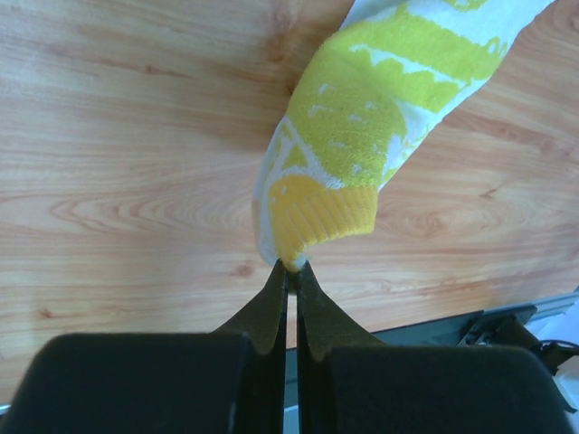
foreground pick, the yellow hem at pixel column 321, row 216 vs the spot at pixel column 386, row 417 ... The spot at pixel column 386, row 417.
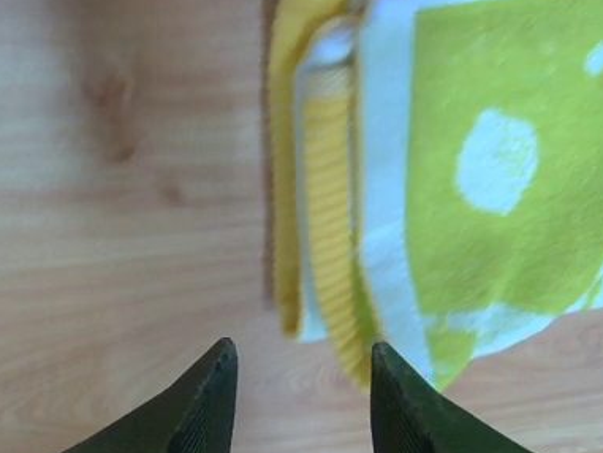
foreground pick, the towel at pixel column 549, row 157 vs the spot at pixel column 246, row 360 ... The towel at pixel column 549, row 157.
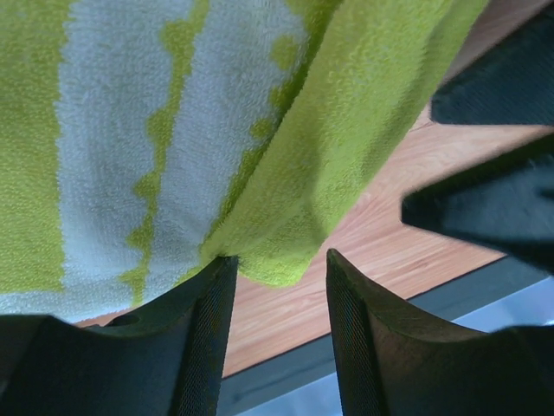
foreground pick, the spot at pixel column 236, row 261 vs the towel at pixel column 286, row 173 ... The towel at pixel column 286, row 173.
